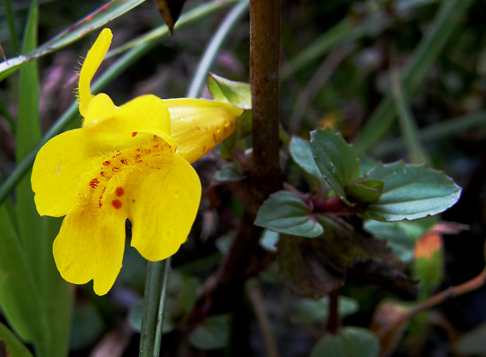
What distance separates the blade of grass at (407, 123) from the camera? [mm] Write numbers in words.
one hundred seventy-three millimetres
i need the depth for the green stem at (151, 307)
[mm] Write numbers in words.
one hundred two millimetres
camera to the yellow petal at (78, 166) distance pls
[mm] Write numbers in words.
ninety-eight millimetres
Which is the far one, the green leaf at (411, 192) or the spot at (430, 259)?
the spot at (430, 259)
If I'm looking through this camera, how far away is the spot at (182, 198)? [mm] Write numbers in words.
ninety-one millimetres
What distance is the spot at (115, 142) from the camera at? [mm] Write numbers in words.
one hundred one millimetres
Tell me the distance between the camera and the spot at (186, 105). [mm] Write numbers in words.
one hundred three millimetres
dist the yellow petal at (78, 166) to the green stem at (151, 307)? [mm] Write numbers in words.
twenty-three millimetres
